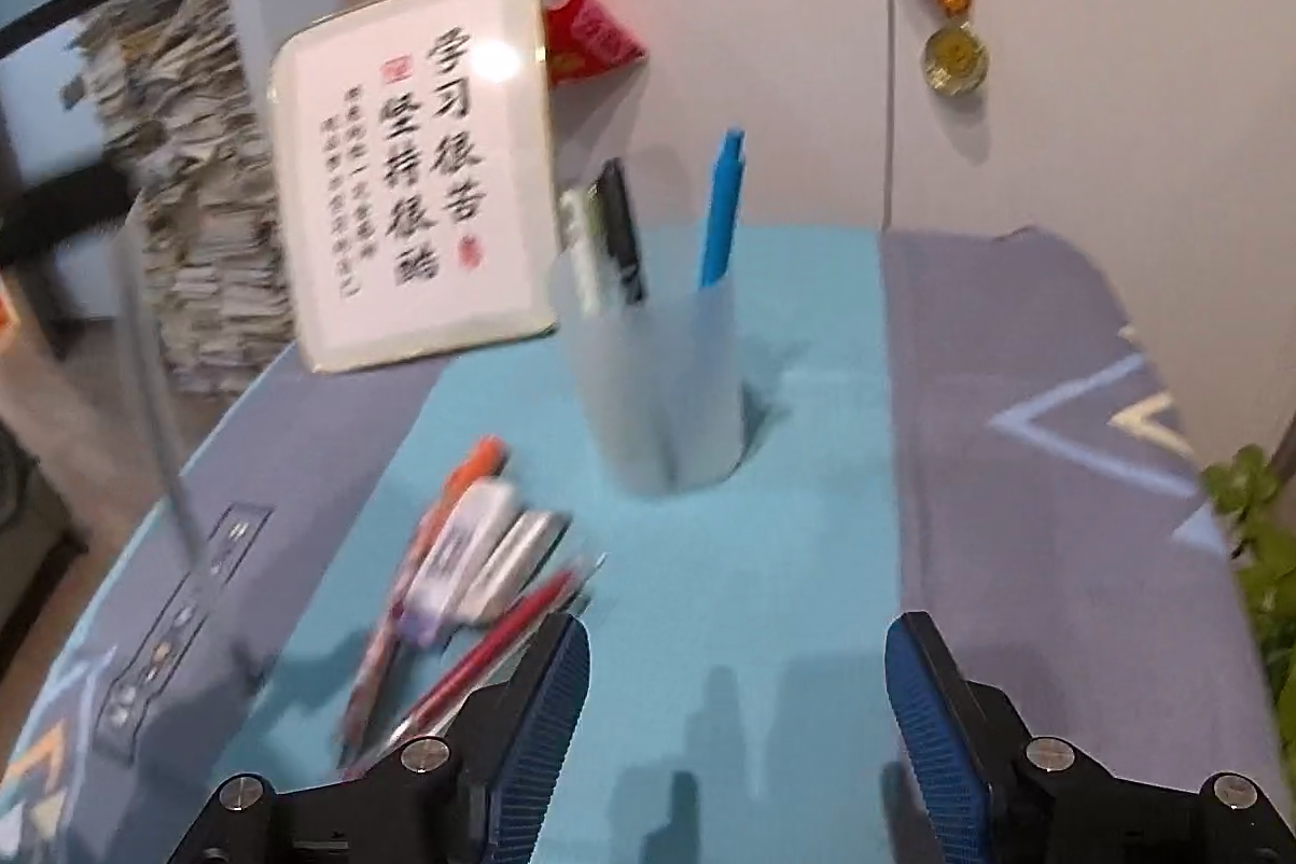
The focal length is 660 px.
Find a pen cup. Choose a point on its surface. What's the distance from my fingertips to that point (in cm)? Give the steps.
Where the fingertips would meet: at (746, 635), depth ~ 12.9 cm
Pen cup: at (652, 366), depth ~ 23.9 cm
Ahead = object depth - fingertip depth = 23.9 - 12.9 = 11.0 cm
Right of the fingertips ~ -3.3 cm
Down from the fingertips ~ -6.8 cm
Total distance = sqrt(ahead**2 + right**2 + down**2) = sqrt(11.0**2 + (-3.3)**2 + (-6.8)**2) = 13.3 cm
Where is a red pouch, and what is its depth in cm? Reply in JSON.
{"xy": [586, 41], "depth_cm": 50.3}
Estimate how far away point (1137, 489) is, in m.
0.265
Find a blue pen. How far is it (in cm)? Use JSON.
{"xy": [730, 167], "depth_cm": 22.6}
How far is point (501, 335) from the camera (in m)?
0.377
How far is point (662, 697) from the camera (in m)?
0.216
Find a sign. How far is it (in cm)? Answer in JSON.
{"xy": [413, 152], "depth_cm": 33.7}
